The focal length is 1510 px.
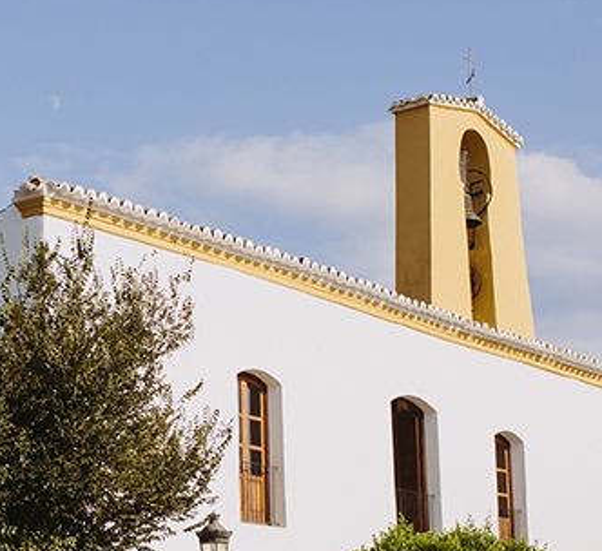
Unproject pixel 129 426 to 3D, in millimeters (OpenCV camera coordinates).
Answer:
(-1553, 1369, 13623)

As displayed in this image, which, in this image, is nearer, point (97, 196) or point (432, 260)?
point (97, 196)

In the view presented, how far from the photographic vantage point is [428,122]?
28.5 m

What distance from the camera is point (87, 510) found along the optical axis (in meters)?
13.7

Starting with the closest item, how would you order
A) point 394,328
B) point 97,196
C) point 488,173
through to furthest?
point 97,196
point 394,328
point 488,173

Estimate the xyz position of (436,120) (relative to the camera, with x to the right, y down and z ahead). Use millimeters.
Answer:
(2513, -2877, 28673)

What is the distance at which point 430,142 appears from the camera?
28.4 meters

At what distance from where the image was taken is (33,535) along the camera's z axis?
13310 mm

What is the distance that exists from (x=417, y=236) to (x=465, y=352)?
9.08 ft

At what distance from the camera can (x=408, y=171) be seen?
28726mm

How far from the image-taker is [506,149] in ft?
101

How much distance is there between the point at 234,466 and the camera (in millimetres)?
21150

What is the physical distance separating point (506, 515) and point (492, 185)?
6.64 metres

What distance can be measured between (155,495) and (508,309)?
16628mm

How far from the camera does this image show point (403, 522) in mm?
20770

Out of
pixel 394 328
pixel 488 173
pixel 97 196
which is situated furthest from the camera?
pixel 488 173

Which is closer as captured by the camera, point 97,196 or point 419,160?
point 97,196

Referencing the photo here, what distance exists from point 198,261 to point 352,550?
5.07 m

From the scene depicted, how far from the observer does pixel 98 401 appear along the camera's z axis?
43.8 ft

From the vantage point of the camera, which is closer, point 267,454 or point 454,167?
point 267,454

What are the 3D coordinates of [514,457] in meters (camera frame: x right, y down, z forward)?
(3.89, 3.33, 27.64)

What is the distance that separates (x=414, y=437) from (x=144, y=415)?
40.0 ft

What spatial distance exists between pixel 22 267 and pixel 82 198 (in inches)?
198
